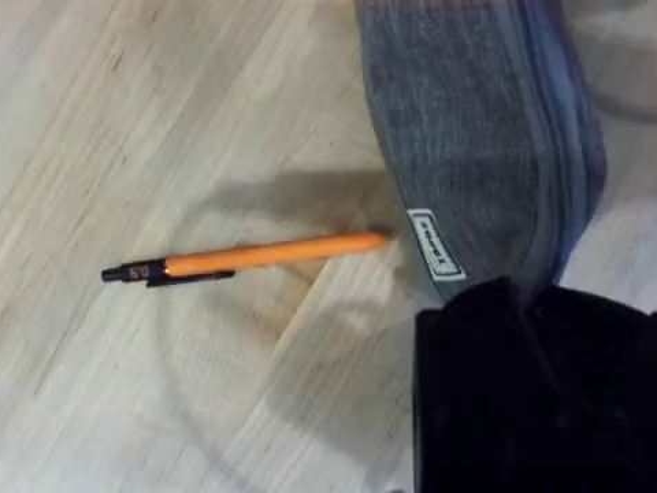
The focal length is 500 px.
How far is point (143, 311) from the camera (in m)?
0.262
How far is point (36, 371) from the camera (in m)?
0.259
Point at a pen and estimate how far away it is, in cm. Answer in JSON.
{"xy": [210, 266], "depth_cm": 25.5}
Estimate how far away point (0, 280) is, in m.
0.257
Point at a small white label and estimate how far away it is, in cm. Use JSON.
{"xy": [444, 267], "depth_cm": 23.6}
